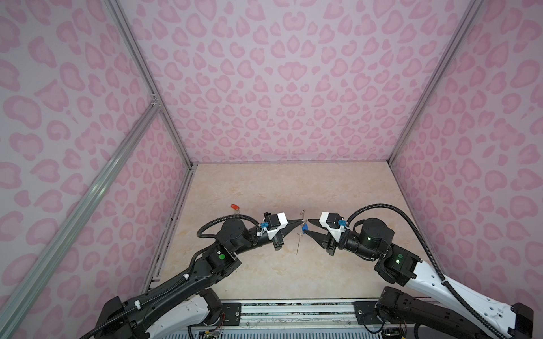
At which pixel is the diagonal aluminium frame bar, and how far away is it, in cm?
(153, 107), 90.0 cm
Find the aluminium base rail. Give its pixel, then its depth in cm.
(330, 314), 76.2 cm
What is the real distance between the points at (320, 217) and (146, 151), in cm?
78.4
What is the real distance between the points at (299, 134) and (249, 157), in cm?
32.3
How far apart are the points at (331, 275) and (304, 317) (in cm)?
18.2
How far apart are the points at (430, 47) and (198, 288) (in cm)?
113.0
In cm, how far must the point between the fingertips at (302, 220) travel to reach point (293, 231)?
4.3
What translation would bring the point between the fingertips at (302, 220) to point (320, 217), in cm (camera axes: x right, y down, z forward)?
4.1, -2.0, -6.2
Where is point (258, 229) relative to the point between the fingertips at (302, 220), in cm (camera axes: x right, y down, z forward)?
-11.7, 0.2, -10.3
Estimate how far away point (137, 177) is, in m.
0.850
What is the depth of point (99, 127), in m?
0.670
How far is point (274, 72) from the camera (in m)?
0.889
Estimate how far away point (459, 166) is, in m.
0.813
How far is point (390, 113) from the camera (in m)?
1.029
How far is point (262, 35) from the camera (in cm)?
79.0
